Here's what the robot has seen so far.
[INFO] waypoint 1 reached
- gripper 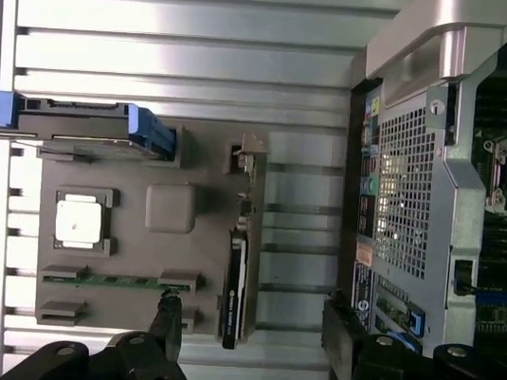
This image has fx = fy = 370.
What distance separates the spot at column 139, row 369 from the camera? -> Looks like 8.5cm.
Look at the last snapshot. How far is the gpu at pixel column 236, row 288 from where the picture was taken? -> That's 29.0cm.
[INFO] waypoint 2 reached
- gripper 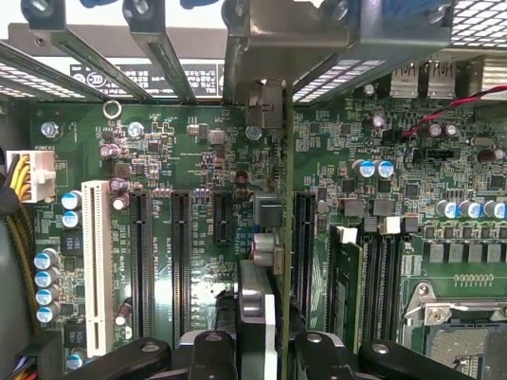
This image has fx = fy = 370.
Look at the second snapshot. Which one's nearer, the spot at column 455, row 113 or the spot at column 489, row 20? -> The spot at column 489, row 20 is the nearer one.
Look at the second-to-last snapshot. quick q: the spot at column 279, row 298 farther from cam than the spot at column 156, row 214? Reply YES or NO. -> YES
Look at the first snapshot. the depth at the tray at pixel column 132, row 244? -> I'd say 35.9cm.
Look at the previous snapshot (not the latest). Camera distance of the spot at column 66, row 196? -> I'd say 34.2cm.
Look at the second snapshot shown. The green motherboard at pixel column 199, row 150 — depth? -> Around 18.5cm.
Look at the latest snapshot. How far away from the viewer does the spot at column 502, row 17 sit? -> Approximately 12.1cm.
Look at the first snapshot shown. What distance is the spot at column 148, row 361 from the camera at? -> About 8.9cm.
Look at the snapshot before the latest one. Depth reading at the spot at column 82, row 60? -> It's about 36.1cm away.
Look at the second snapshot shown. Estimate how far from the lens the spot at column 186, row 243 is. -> 18.7cm or so.
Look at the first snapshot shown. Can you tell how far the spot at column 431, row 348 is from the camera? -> 22.0cm from the camera.
